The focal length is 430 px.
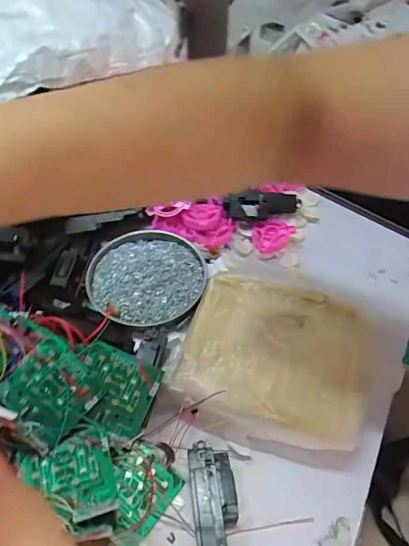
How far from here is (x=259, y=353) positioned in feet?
1.35

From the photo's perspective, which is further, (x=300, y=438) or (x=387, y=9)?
(x=387, y=9)

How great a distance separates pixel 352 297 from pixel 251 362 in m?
0.17

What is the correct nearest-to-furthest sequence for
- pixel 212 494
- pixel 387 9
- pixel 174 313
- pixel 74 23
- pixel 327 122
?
pixel 327 122 < pixel 212 494 < pixel 174 313 < pixel 74 23 < pixel 387 9

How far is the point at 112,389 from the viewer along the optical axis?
1.276 ft

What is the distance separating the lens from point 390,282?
1.699 ft

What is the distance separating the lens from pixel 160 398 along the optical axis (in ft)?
1.34

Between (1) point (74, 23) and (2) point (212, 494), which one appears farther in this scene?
(1) point (74, 23)

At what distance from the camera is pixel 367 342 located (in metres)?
0.43

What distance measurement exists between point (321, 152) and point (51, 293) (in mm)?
316

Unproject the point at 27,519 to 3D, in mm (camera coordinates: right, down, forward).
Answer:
(-106, 147, 254)

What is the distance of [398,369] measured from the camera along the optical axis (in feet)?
1.31

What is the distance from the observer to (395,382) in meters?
0.39

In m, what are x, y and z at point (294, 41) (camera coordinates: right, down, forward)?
(0.157, -0.405, 0.746)

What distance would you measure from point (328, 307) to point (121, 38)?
1.446ft

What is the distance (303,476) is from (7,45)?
1.857 ft

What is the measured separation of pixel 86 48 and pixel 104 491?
500mm

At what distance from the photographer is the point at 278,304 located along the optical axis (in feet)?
1.50

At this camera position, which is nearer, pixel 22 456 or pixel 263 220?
pixel 22 456

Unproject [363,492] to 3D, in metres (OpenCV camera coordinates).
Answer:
(0.139, 0.192, 0.373)

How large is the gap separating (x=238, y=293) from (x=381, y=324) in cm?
15.4

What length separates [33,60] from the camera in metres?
0.49

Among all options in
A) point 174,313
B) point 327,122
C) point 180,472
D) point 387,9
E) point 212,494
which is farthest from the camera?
point 387,9
